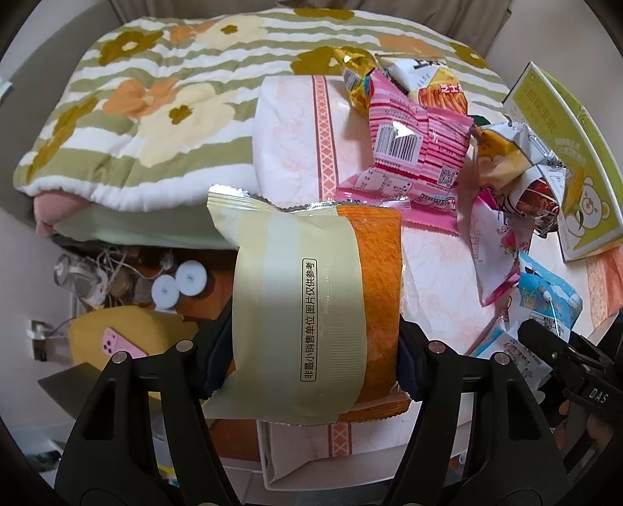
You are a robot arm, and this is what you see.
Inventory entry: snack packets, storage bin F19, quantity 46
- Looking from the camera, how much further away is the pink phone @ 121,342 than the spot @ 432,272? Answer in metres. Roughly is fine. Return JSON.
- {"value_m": 0.21}
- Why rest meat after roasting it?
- Resting helps the meat keep more of its juices when it is cut.
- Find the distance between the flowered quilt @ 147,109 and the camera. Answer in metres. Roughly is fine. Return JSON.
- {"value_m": 0.45}
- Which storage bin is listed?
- Bin F19
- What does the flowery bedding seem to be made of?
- It seems to be made of soft fabric.
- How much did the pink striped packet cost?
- I can't tell its price from the photo.
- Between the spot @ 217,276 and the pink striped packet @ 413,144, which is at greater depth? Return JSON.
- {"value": "spot @ 217,276"}
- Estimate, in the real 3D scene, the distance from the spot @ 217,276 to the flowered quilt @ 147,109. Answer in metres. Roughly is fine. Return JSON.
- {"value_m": 0.61}
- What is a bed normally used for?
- It is normally used for sleeping or resting.
